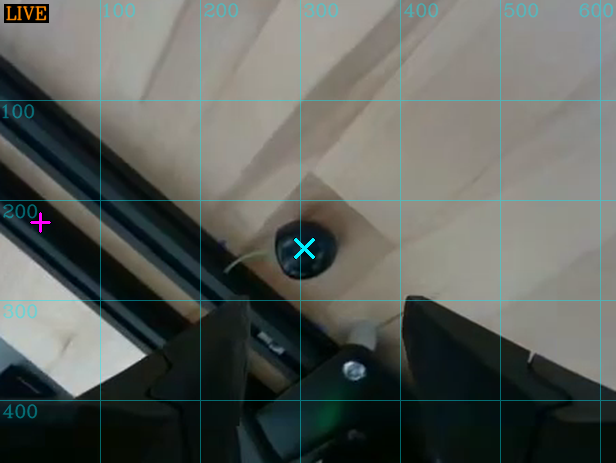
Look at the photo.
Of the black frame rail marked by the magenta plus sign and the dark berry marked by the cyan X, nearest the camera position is the dark berry.
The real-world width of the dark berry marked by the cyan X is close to 22 mm.
